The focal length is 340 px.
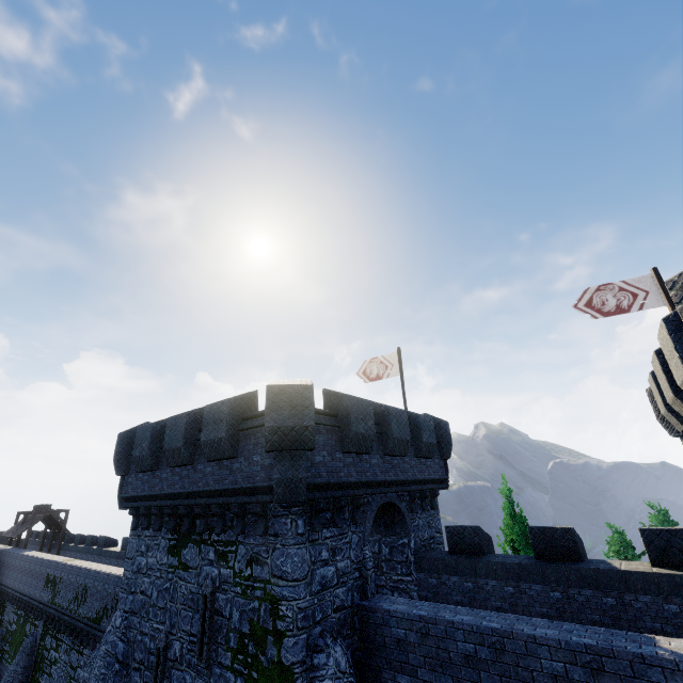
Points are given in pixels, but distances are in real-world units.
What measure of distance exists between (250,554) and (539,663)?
7353 millimetres

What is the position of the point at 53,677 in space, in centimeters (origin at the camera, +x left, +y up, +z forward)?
(1796, -2096, 2133)

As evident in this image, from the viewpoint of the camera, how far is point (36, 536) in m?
42.3

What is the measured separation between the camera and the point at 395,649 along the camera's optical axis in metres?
9.27

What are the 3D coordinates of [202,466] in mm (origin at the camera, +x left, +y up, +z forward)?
(4731, -4260, 11602)

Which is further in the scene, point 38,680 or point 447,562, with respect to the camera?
point 38,680

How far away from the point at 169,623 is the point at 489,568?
10.7m

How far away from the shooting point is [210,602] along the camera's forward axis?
10.1 metres

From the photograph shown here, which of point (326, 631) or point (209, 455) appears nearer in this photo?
point (326, 631)

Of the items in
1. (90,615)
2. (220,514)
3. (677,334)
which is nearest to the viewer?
(677,334)

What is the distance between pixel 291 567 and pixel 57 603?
998 inches

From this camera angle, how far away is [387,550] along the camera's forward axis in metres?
13.8

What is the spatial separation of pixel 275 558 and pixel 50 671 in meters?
26.0

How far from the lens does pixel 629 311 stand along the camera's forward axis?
1302 cm

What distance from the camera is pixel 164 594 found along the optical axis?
1170 cm

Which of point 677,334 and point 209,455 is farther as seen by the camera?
point 209,455

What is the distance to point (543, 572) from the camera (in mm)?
10602

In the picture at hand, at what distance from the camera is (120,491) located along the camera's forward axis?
1475cm

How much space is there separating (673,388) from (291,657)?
37.4 feet

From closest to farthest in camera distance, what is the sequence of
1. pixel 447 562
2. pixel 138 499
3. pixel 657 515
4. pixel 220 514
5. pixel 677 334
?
pixel 677 334, pixel 220 514, pixel 447 562, pixel 138 499, pixel 657 515

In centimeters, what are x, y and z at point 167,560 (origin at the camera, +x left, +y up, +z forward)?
(622, -782, 1217)

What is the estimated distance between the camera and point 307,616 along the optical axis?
880cm

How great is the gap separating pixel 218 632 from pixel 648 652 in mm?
10156
